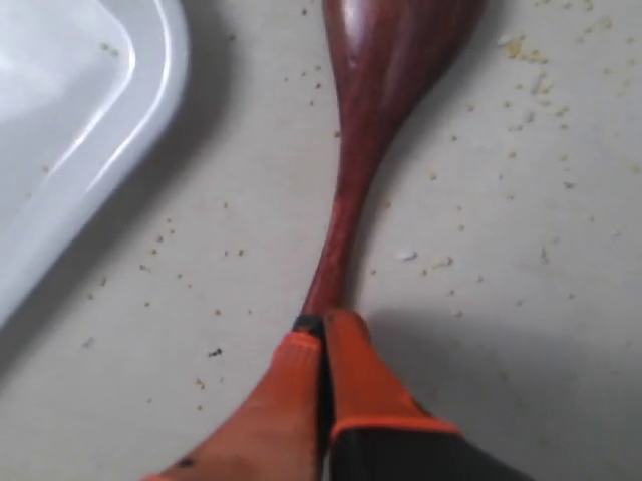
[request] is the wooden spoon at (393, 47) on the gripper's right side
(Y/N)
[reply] Y
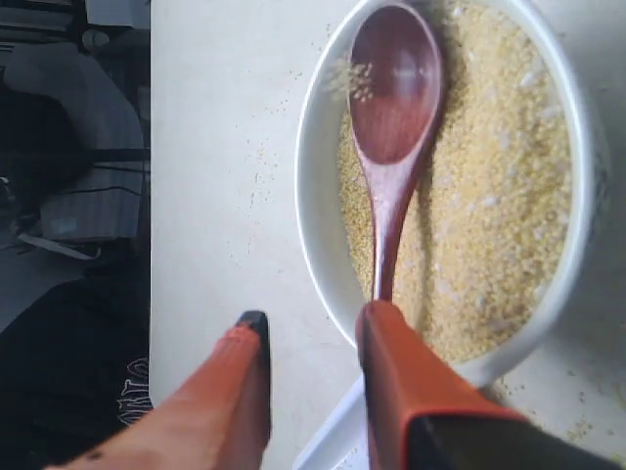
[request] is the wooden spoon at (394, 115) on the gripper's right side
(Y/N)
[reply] Y
